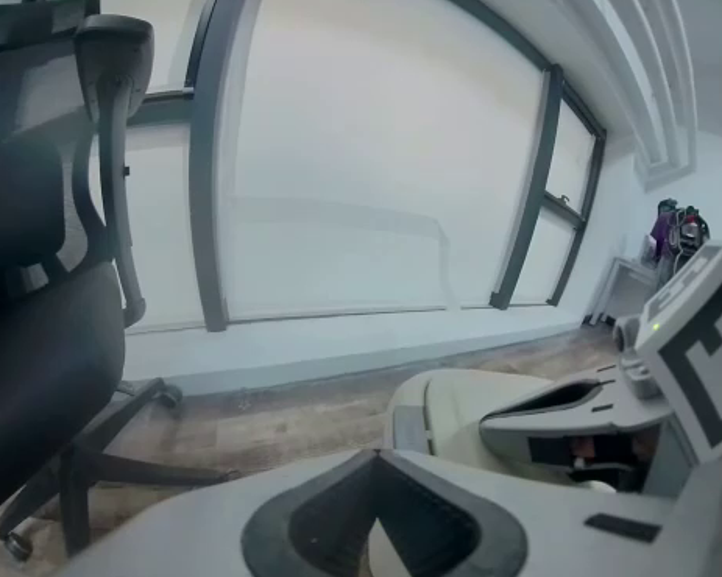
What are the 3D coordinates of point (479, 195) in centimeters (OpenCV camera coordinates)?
(62.9, -52.1, 118.3)

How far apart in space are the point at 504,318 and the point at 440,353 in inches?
25.88

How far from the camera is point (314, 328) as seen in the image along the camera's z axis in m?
0.944

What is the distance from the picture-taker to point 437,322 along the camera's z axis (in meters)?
1.144

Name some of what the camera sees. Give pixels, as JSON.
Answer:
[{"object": "bin", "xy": [462, 400]}]

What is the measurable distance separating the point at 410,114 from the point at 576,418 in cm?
117.0

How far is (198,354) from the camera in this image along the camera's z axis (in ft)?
2.257

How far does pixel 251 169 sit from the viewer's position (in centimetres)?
79.6

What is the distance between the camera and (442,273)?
1.269m

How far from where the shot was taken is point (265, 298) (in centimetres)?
96.7

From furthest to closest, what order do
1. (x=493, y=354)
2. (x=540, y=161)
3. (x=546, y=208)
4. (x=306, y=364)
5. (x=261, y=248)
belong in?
(x=546, y=208) > (x=540, y=161) > (x=493, y=354) > (x=261, y=248) > (x=306, y=364)

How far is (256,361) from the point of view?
27.64 inches

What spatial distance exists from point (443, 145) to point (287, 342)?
1.098m

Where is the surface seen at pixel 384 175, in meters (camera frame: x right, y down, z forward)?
(0.095, -0.481, 0.974)

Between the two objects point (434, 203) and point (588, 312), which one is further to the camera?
point (588, 312)

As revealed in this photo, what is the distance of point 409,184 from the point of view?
3.371 ft

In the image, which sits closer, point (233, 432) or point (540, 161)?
point (233, 432)

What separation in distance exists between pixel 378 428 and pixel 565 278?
7.235 feet
